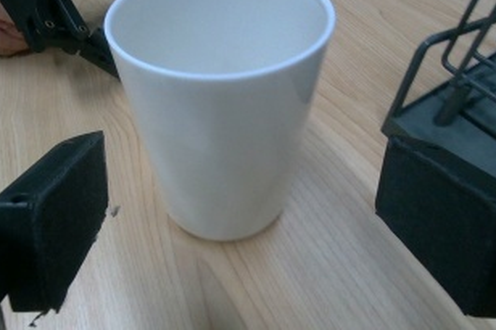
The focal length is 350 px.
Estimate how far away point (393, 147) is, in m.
0.09
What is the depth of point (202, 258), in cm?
16.2
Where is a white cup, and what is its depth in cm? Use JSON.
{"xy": [218, 28], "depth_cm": 15.0}
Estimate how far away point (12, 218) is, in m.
0.06
